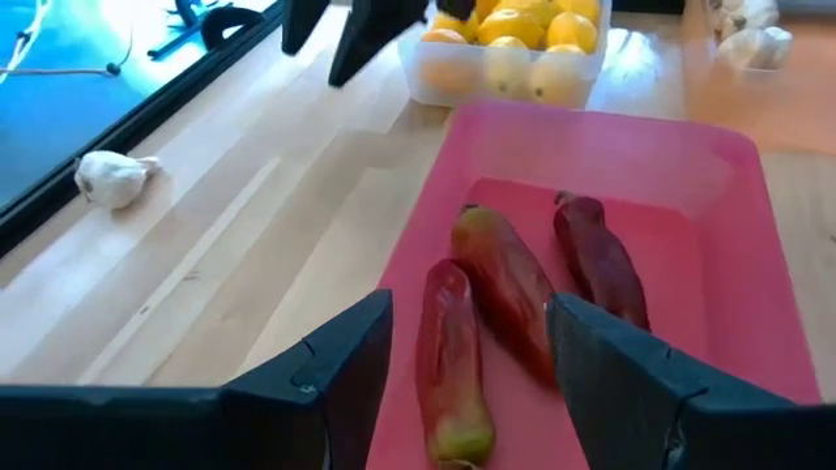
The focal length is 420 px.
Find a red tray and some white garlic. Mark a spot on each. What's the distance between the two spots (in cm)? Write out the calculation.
Red tray: pixel (672, 174), depth: about 29.8 cm
White garlic: pixel (111, 174), depth: about 33.5 cm
Offset in the image plane: about 42.6 cm
Depth offset = 33.5 - 29.8 = 3.7 cm
Total distance = sqrt(offset in the image plane^2 + depth offset^2) = sqrt(42.6^2 + 3.7^2) = 42.8 cm
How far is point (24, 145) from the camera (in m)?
2.012
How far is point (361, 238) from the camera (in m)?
0.320
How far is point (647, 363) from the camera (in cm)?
6.8
